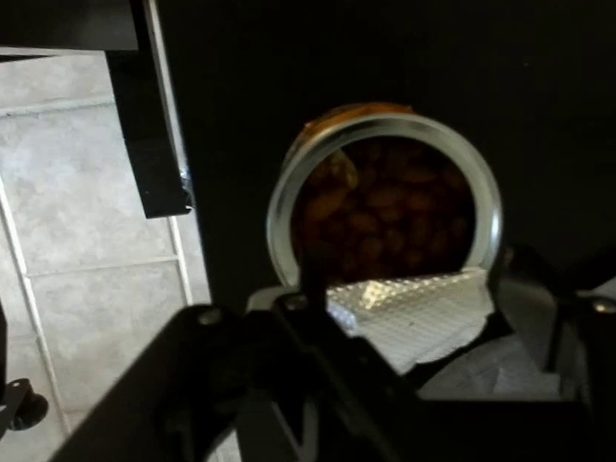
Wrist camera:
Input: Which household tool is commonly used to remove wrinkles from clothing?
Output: A clothes iron.
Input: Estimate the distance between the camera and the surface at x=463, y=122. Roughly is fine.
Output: 25cm
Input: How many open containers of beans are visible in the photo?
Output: There is one open container of beans.
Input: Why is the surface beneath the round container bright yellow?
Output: It is not yellow; it is black.
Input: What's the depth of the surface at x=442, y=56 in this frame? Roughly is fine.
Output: 24cm
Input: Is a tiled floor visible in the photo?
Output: Yes, a tiled floor is visible on the left side.
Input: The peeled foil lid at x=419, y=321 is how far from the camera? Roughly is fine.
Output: 21cm
